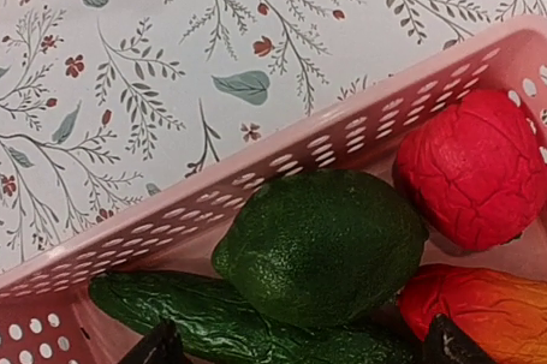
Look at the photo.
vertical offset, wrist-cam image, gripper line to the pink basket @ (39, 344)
Offset is 8.8 centimetres down.
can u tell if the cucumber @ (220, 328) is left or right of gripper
The cucumber @ (220, 328)? left.
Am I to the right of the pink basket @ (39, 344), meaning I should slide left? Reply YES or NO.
YES
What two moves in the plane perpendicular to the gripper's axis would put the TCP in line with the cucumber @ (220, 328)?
Go 3.4 centimetres left and 6.0 centimetres down.
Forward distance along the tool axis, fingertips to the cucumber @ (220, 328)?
The cucumber @ (220, 328) is 4.7 centimetres ahead.
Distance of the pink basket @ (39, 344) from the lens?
Its depth is about 16.7 centimetres.
